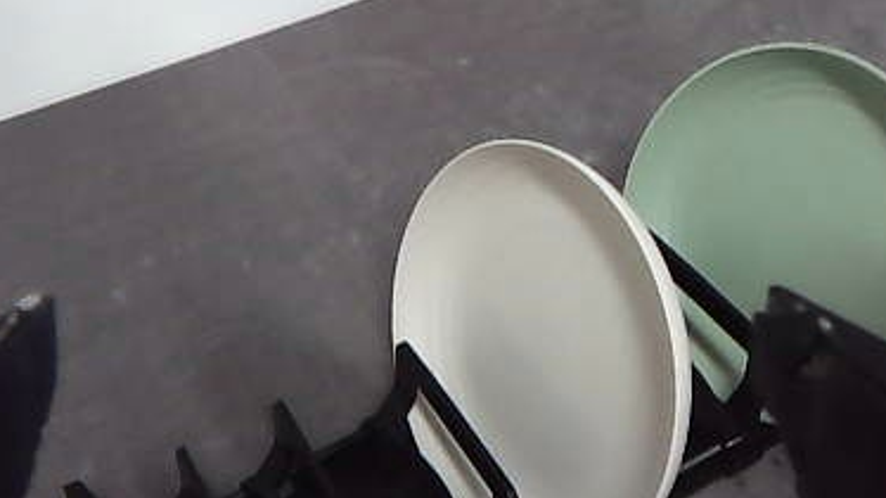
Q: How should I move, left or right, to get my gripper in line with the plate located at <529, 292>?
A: right
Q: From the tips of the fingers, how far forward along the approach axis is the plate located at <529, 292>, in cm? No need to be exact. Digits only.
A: 35
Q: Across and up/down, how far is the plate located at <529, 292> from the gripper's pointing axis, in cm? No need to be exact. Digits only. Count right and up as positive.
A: [6, -20]
